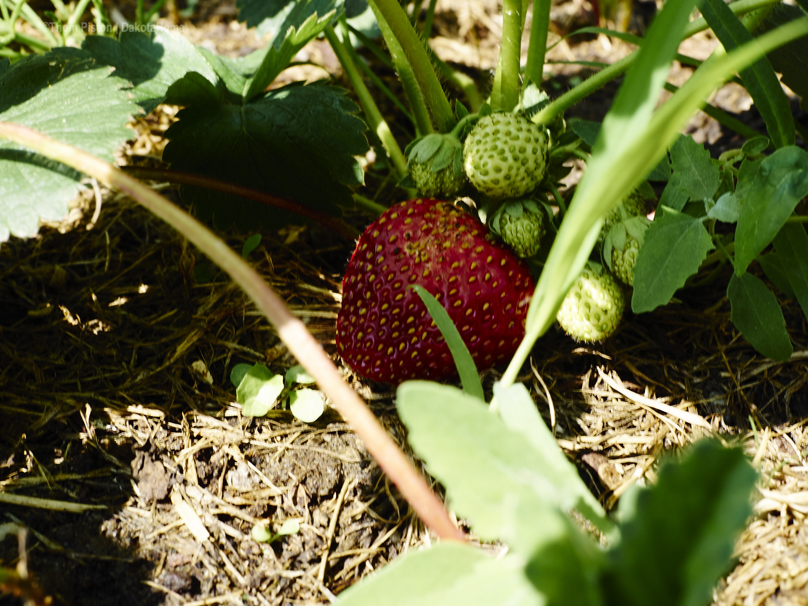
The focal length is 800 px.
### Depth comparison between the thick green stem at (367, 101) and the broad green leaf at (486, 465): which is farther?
The thick green stem.

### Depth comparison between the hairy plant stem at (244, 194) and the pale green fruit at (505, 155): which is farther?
The hairy plant stem.

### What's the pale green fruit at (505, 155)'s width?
About 0.6 inches.

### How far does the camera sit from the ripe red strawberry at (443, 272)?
About 5.9 inches.

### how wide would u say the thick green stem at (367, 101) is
About 0.1 inches.

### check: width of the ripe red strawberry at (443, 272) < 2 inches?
Yep.

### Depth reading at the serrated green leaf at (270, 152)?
About 6.6 inches.

